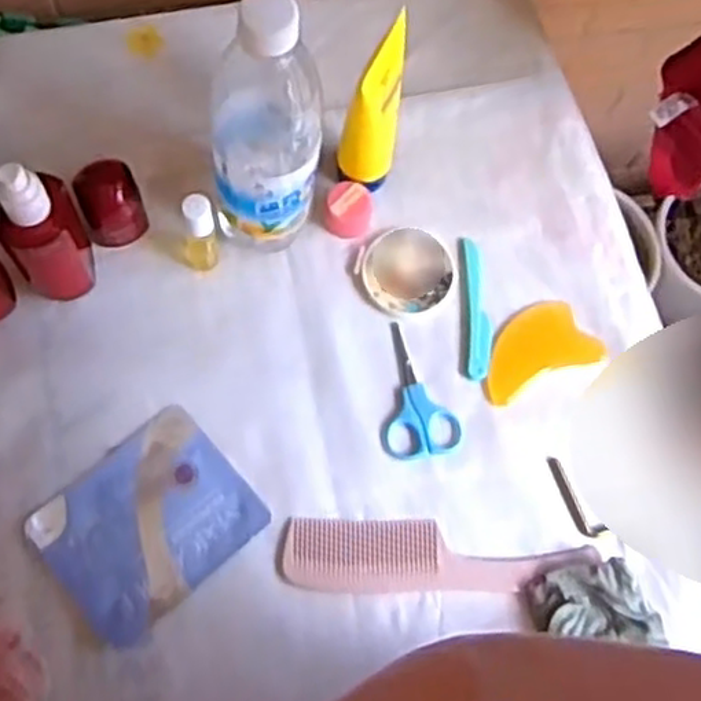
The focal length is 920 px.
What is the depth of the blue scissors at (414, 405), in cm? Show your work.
Edge pixels: (389, 326), (460, 440)
Real size across the line of sight ~ 9.2 cm
Apparent size = sqrt((460 - 389)**2 + (440 - 326)**2) = 134 px
Depth = focal length * real size / apparent size = 920 * 9.2 / 134 = 63.2 cm
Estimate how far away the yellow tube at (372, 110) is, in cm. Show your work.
Edge pixels: (403, 7), (370, 189)
Real size across the line of sight ~ 12.4 cm
Apparent size = sqrt((403 - 370)**2 + (189 - 7)**2) = 185 px
Depth = focal length * real size / apparent size = 920 * 12.4 / 185 = 61.7 cm
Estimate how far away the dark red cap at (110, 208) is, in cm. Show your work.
Edge pixels: (94, 161), (127, 245)
Real size across the line of sight ~ 6.4 cm
Apparent size = sqrt((127 - 94)**2 + (245 - 161)**2) = 90 px
Depth = focal length * real size / apparent size = 920 * 6.4 / 90 = 65.4 cm
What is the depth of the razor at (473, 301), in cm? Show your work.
Edge pixels: (474, 241), (478, 382)
Real size across the line of sight ~ 10.0 cm
Apparent size = sqrt((478 - 474)**2 + (382 - 241)**2) = 141 px
Depth = focal length * real size / apparent size = 920 * 10.0 / 141 = 65.2 cm
